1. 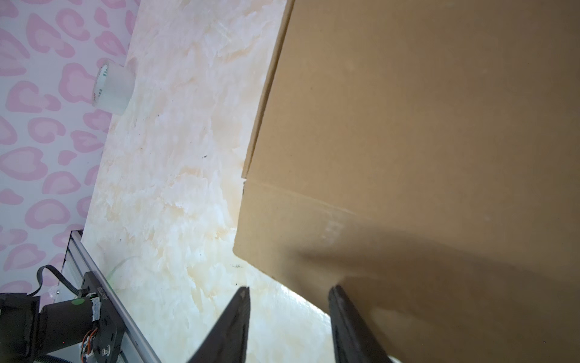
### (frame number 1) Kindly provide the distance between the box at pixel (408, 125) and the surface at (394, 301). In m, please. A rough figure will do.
0.07

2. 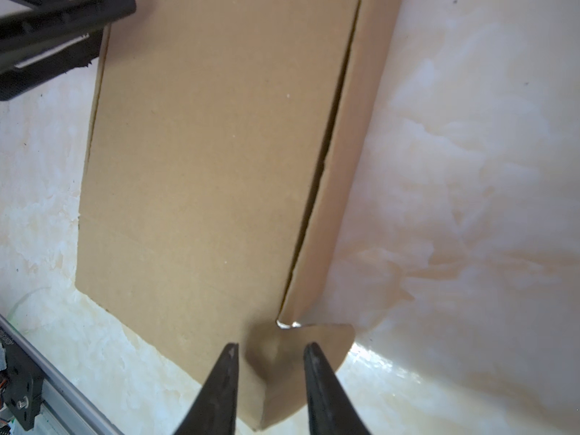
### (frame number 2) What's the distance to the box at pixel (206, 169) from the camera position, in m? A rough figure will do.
0.10

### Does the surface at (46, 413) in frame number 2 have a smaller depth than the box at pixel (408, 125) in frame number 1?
No

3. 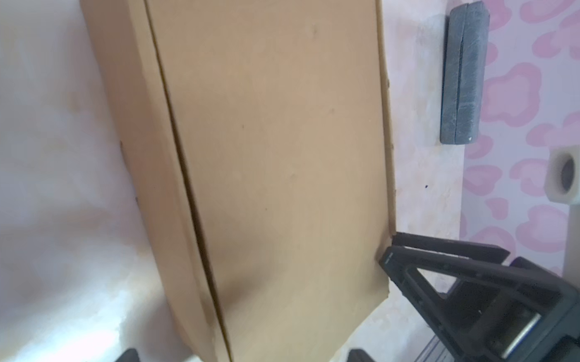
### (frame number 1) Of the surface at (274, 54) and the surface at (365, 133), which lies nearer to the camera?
surface at (365, 133)

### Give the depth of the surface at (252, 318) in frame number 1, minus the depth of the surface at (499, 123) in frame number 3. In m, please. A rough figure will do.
-0.38

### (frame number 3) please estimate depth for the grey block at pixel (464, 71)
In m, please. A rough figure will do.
0.41

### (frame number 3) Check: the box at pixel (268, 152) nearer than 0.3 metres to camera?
Yes

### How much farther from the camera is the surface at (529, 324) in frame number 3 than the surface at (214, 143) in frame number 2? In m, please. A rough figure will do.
0.06

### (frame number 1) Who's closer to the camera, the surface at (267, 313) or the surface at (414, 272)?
surface at (414, 272)

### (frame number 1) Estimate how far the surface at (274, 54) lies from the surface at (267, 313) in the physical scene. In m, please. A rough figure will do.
0.18

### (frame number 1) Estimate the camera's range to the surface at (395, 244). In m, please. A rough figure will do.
0.08

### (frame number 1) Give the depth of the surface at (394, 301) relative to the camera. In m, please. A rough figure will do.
0.08

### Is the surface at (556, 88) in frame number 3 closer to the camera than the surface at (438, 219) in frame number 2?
No

